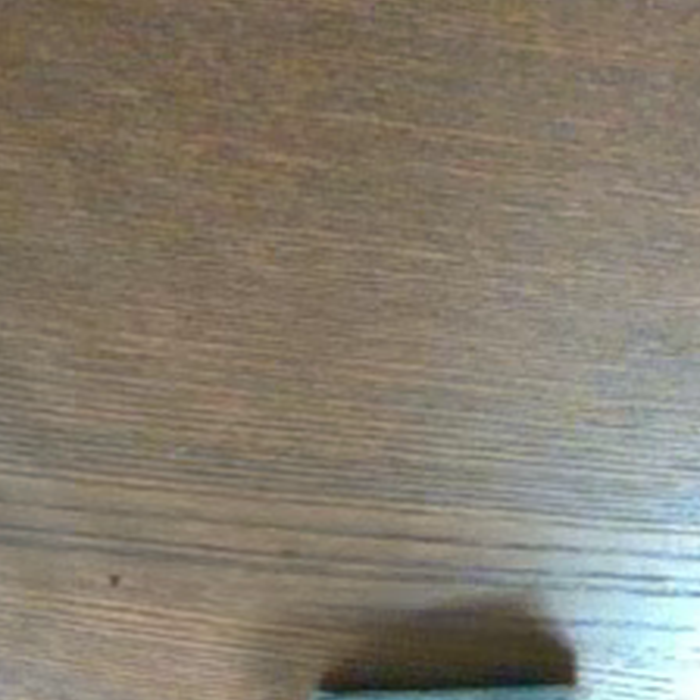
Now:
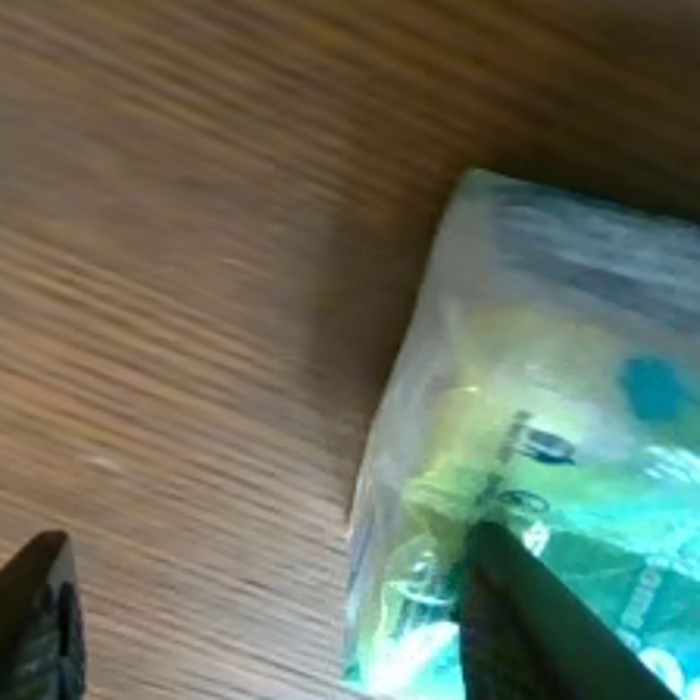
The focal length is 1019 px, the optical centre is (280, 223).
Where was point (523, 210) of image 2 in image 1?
out of view
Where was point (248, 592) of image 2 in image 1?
out of view
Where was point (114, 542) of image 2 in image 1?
out of view
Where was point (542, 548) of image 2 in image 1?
out of view
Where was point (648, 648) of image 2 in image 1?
out of view
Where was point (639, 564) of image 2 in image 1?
out of view
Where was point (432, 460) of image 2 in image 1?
out of view
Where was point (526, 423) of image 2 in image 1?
out of view
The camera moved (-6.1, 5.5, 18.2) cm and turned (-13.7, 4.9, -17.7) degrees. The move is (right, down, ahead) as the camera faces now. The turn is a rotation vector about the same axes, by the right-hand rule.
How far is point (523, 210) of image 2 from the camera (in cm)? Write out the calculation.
In image 1: out of view, so can't triangulate
Depth ≈ 10.0 cm
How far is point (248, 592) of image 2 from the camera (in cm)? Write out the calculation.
In image 1: out of view, so can't triangulate
Depth ≈ 13.2 cm
